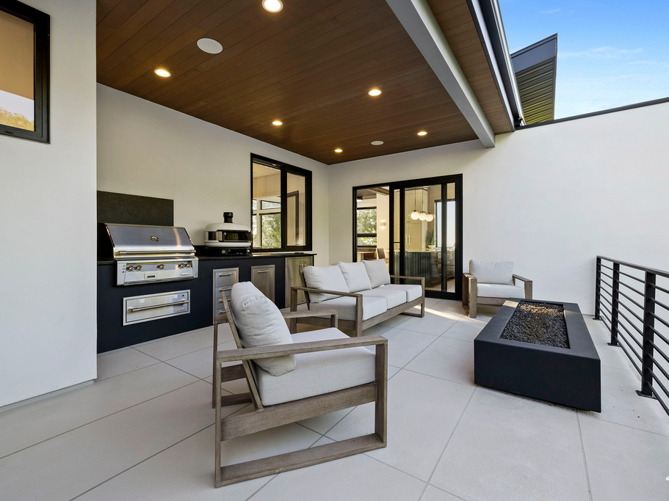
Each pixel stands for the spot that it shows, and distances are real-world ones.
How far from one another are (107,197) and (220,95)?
1835mm

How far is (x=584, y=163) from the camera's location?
455 cm

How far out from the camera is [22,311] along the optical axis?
1882 mm

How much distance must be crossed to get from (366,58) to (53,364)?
3667 millimetres

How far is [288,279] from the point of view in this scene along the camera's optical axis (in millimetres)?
4994

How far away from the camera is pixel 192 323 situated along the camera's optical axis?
11.7 feet

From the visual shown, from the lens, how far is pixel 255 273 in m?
4.39

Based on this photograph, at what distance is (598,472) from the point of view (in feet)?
4.74

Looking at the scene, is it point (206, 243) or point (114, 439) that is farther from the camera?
point (206, 243)

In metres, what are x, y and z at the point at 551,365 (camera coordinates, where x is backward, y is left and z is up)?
(-2.04, -1.43, -0.76)

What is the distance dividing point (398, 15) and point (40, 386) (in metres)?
3.60

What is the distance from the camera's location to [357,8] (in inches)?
92.2

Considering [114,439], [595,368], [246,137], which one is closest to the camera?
[114,439]

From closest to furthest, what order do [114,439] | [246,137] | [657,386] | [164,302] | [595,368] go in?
[114,439], [595,368], [657,386], [164,302], [246,137]

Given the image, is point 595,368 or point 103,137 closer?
point 595,368

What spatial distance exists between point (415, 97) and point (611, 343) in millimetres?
3499

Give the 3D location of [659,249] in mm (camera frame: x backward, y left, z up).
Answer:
(-4163, -4294, 10)

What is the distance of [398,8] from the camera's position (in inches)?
81.6

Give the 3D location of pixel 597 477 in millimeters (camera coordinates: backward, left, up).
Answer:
(-1417, -1193, -1035)

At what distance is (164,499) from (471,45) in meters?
3.73

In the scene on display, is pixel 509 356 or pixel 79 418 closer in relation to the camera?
pixel 79 418

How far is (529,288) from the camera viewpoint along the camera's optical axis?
4284mm

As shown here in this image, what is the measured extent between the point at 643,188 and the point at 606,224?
58cm
